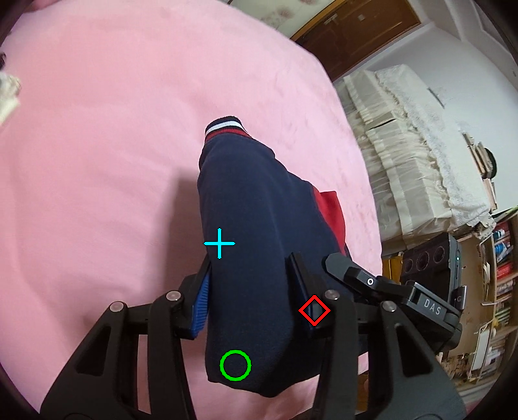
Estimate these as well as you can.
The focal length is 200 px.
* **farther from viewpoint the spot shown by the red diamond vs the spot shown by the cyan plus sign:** spot shown by the cyan plus sign
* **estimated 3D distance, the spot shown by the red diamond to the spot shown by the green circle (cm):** 4.4
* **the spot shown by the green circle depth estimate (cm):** 6.9
